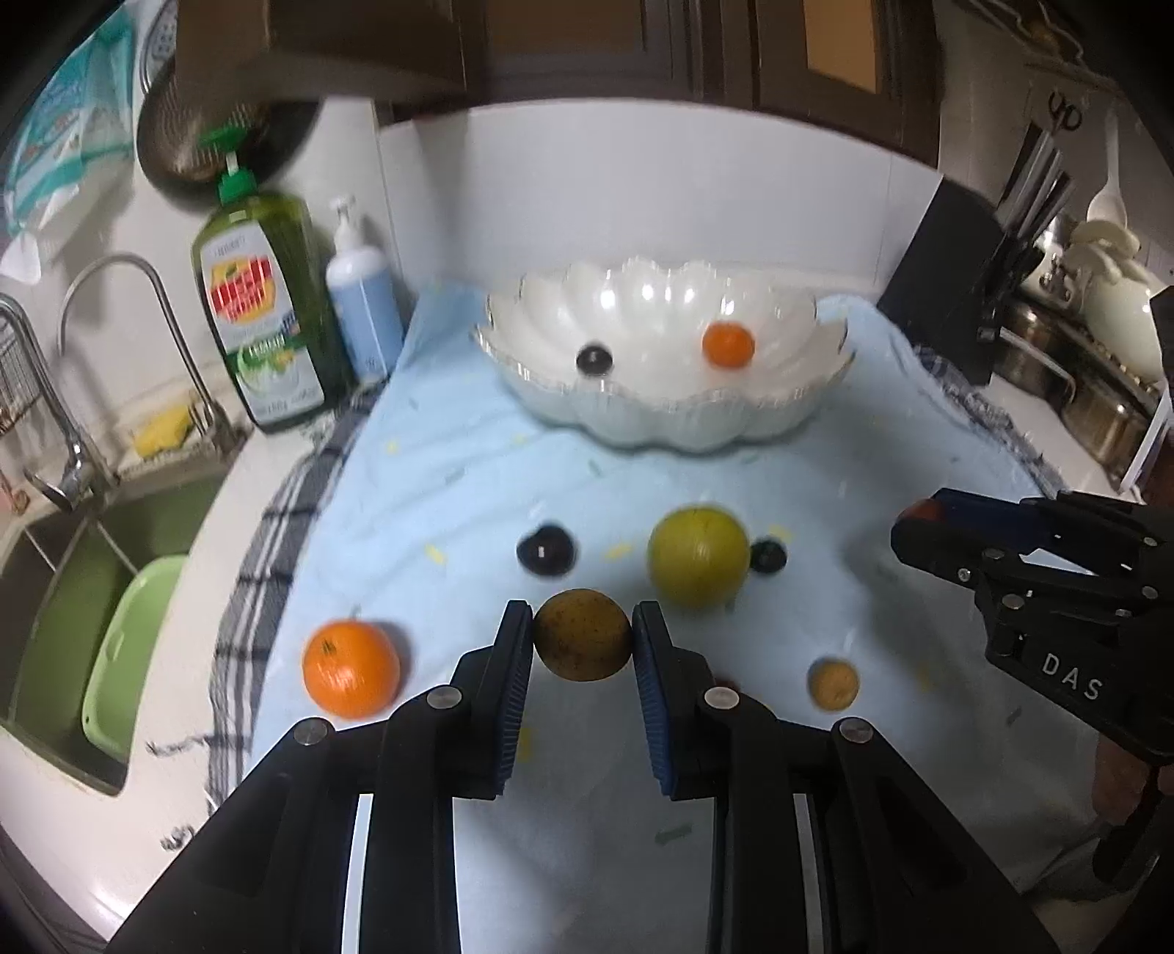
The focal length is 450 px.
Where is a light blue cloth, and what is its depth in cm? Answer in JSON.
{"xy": [456, 478], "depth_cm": 27.9}
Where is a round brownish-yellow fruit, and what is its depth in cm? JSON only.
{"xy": [584, 635], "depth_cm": 10.8}
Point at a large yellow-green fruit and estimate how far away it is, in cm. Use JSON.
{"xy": [699, 555], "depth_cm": 18.5}
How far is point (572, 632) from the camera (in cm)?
10.9
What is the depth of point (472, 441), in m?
0.309
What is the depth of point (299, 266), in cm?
27.7
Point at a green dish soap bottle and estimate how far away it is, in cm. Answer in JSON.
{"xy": [261, 309], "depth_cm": 27.4}
